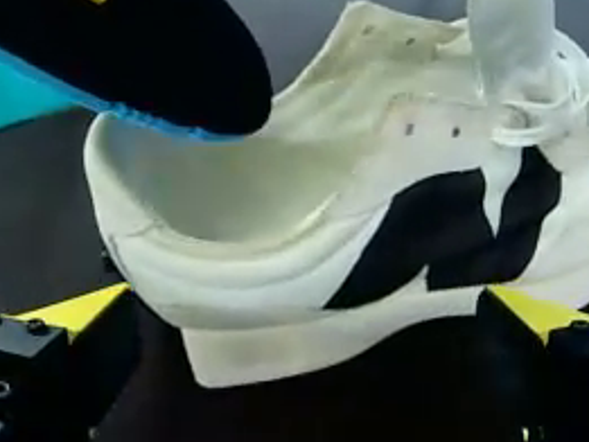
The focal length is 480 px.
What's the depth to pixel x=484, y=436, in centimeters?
16.8 cm

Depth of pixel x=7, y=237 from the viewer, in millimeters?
321 mm

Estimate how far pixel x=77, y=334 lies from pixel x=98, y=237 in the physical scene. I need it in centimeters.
23.2 cm

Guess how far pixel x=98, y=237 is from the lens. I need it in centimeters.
29.8 cm

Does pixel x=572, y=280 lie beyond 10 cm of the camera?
yes

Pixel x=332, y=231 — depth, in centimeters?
14.7 cm

